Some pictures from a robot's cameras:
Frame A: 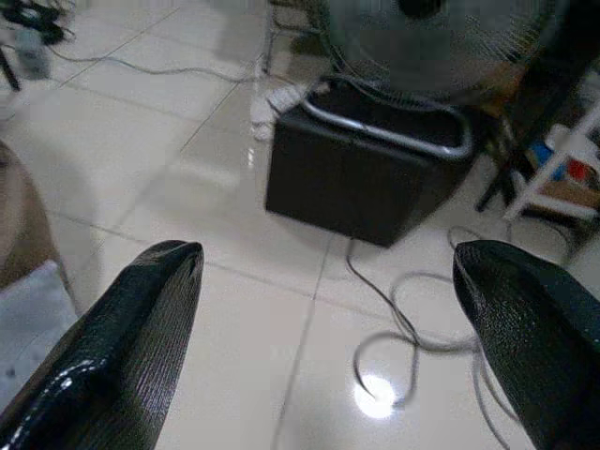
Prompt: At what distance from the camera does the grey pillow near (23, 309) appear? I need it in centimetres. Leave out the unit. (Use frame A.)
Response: 44.7

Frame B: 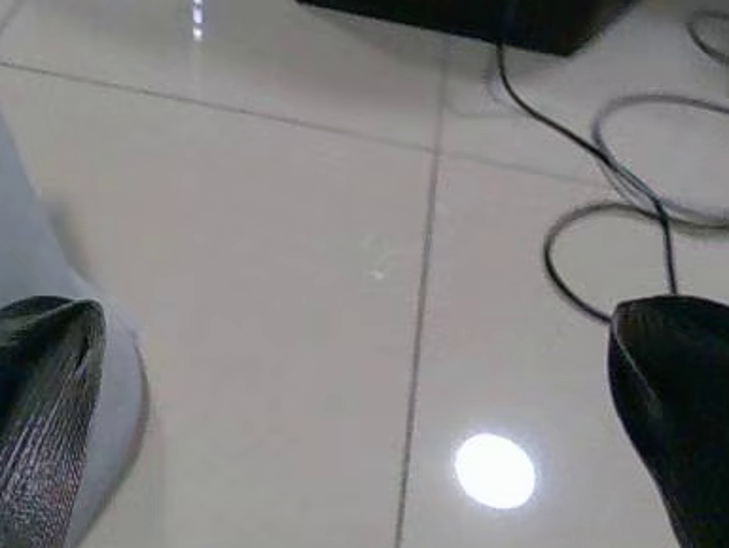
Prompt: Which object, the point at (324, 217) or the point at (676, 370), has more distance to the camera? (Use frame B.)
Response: point at (324, 217)

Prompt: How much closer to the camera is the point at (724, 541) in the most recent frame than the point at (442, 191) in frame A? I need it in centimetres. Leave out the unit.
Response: 93.7

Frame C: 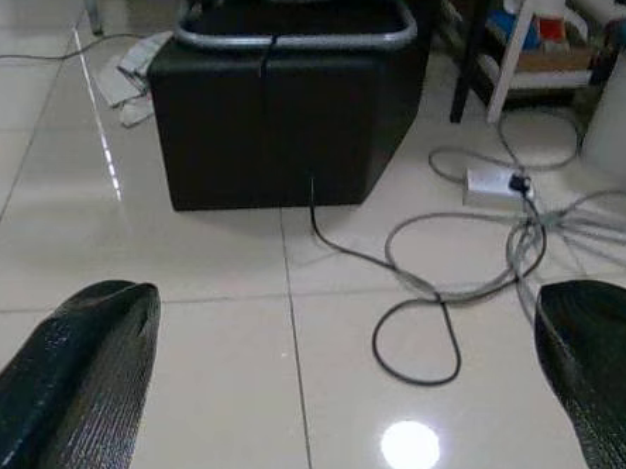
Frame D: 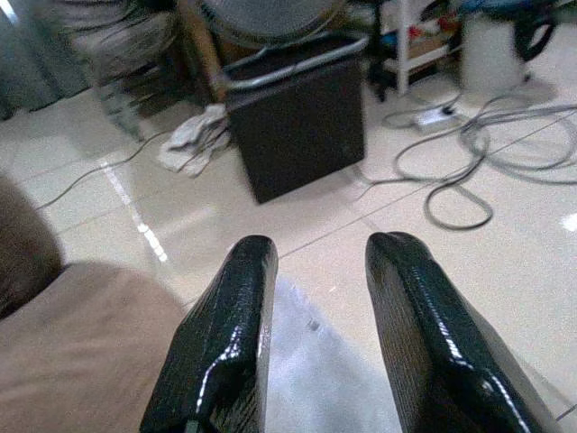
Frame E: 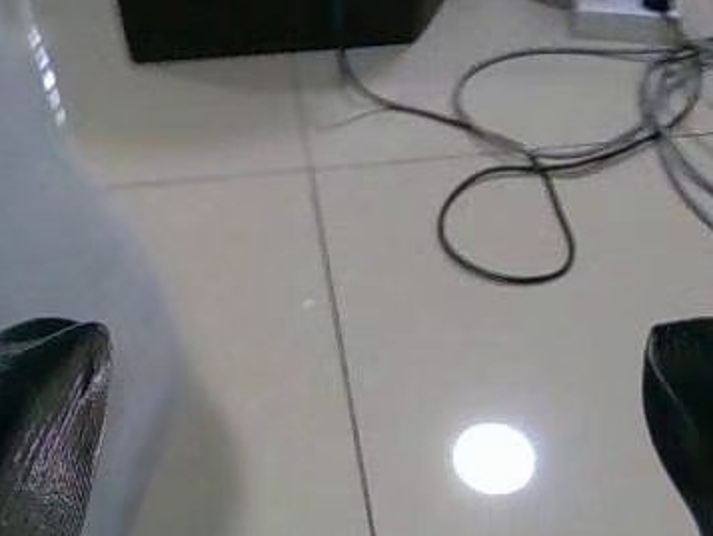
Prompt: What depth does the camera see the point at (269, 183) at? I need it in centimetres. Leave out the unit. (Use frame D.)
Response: 101.2

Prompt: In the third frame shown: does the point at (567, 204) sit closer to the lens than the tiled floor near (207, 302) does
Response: no

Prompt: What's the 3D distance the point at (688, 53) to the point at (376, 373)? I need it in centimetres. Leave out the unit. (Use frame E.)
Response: 60.7

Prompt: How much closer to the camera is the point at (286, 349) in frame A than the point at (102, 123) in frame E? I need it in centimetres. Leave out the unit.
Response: 12.7

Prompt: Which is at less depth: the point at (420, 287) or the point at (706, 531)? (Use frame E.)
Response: point at (706, 531)

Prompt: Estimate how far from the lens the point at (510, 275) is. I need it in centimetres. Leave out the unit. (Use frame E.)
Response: 81.0

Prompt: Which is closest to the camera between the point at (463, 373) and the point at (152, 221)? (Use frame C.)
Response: point at (463, 373)

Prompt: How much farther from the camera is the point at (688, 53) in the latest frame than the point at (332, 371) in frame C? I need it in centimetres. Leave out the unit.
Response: 17.5

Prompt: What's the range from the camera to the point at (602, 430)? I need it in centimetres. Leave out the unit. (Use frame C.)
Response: 8.3

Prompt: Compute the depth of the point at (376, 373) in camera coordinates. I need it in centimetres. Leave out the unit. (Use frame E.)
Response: 73.9

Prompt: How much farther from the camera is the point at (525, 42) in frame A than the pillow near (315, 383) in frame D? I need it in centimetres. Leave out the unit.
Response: 35.5

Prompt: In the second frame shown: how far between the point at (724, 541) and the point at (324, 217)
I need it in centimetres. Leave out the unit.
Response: 71.6

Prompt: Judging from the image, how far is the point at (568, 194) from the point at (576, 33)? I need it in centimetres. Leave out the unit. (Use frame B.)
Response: 23.5

